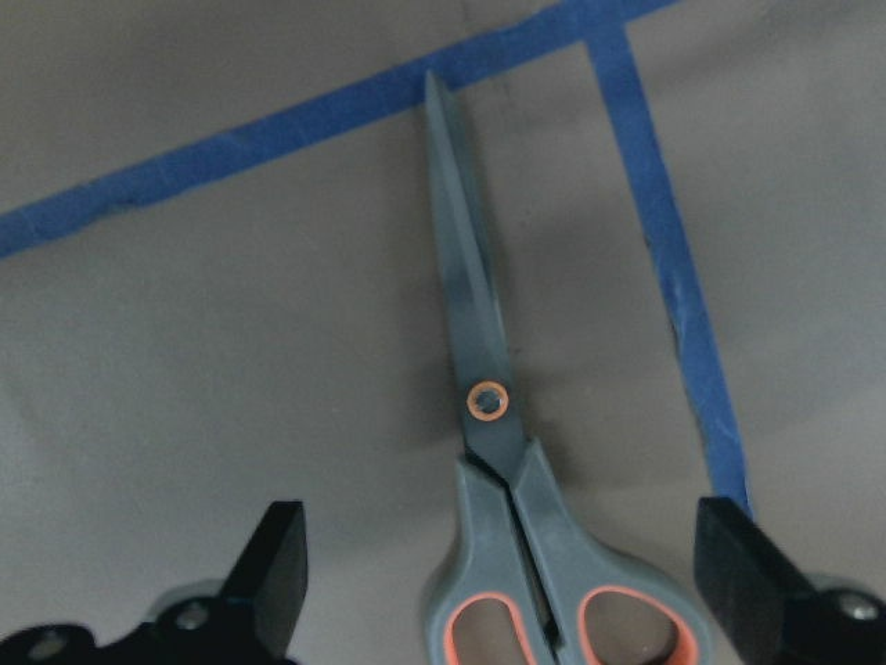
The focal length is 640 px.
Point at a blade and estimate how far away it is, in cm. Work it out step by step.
Pixel: (478, 345)
Edges: (426, 78), (502, 478)
Size in the image = √((502 − 426)² + (478 − 78)²) = 407 px
Actual size ≈ 10.8 cm
Depth = focal length × actual size ÷ size in the image = 640 × 10.8 ÷ 407 = 17.0 cm
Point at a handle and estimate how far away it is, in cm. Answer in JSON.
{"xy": [579, 568], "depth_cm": 17.9}
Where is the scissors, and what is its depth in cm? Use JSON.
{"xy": [523, 547], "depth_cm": 18.1}
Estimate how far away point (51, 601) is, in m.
0.185
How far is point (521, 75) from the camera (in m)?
0.162
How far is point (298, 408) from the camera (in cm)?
17.6
